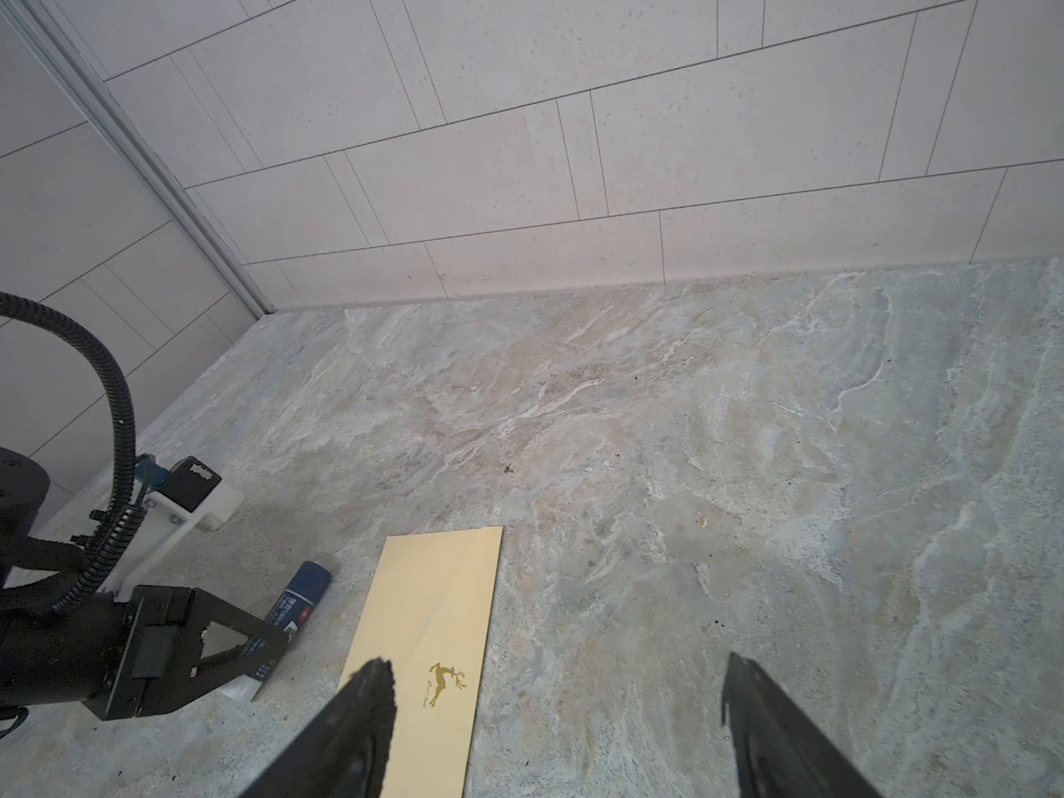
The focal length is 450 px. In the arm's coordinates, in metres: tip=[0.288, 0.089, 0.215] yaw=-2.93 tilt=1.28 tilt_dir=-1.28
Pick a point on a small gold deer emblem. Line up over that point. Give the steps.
Small gold deer emblem: at (436, 669)
Spot straight below the gripper: below the picture
Gap right in the picture ≈ -0.136 m
Gap up in the picture ≈ 0.085 m
Picture right, in the arm's axes = (cos(yaw), sin(yaw)) = (cos(-2.93), sin(-2.93)) = (-0.978, -0.210)
Picture up, in the arm's axes = (-sin(yaw), cos(yaw)) = (0.210, -0.978)
Move = gap right · picture right + gap up · picture up = -0.136 · (-0.978, -0.210) + 0.085 · (0.210, -0.978) = (0.151, -0.055) m
Goal = tip + move = (0.288, 0.089) + (0.151, -0.055) = (0.439, 0.034) m
Distance to move = √(0.151² + (-0.055)²) = 0.161 m
Lined up to begin with (within 0.02 m)? 0.161 ≥ 0.02, so no
